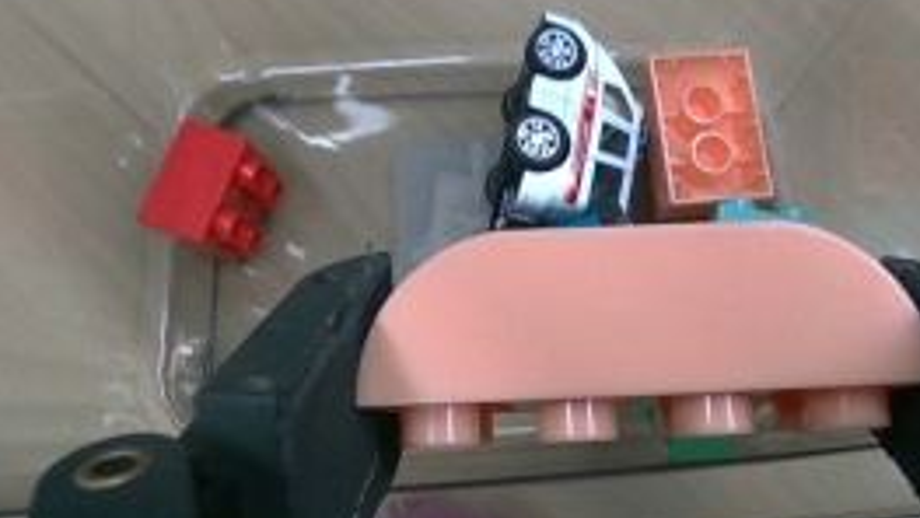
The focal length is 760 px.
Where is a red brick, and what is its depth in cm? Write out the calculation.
Pixel: (211, 187)
Opposite edges: (193, 242), (240, 133)
Apparent size = √((240 - 193)² + (242 - 133)²) = 119 px
True size ≈ 3.3 cm
Depth = focal length · true size / apparent size = 760 · 3.3 / 119 = 21.1 cm
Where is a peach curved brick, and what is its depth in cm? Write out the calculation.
Pixel: (641, 306)
Opposite edges: (640, 225), (647, 396)
Apparent size = √((647 - 640)² + (396 - 225)²) = 171 px
True size ≈ 1.7 cm
Depth = focal length · true size / apparent size = 760 · 1.7 / 171 = 7.6 cm
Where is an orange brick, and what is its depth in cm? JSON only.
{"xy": [711, 134], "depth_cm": 23.1}
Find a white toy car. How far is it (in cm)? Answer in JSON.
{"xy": [571, 127], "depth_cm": 20.7}
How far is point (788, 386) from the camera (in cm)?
7.3
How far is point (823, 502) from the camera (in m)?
0.101
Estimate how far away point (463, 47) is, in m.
0.261
